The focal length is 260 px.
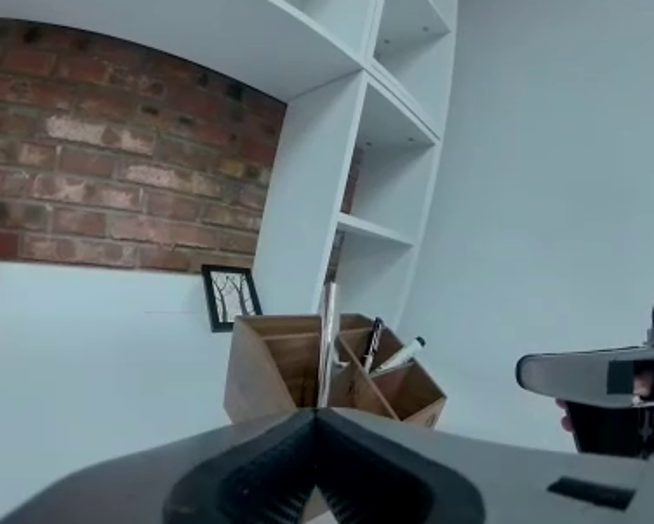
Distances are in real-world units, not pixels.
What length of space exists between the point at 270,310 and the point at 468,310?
65.8 centimetres

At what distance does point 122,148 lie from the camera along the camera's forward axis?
0.424 meters

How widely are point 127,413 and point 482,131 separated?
3.798 ft

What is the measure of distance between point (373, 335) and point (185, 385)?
24.3 cm

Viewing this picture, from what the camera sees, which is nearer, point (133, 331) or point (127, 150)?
point (133, 331)

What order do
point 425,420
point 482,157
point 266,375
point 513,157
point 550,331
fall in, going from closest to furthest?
1. point 266,375
2. point 425,420
3. point 550,331
4. point 513,157
5. point 482,157

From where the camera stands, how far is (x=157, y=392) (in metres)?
0.247

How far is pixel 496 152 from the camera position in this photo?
31.00 inches

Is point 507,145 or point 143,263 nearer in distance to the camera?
point 143,263

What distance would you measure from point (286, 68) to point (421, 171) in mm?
372

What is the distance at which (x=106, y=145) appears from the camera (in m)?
0.402

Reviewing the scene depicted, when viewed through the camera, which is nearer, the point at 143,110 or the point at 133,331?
the point at 133,331

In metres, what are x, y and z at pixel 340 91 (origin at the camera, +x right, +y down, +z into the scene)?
(0.026, -0.306, 0.431)

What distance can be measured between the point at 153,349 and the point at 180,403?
13.1cm

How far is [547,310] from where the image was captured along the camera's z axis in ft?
2.128

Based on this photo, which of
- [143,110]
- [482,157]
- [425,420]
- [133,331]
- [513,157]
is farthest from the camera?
[482,157]

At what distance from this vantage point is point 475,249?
2.681ft

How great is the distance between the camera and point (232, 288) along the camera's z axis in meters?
0.531

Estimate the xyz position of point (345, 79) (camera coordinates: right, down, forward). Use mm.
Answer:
(36, -327, 423)

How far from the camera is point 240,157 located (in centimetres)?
59.4

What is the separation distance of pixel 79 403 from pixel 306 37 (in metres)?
0.558

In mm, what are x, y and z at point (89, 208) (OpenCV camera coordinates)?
(-468, -117, 405)

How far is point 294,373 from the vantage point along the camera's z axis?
25.1cm
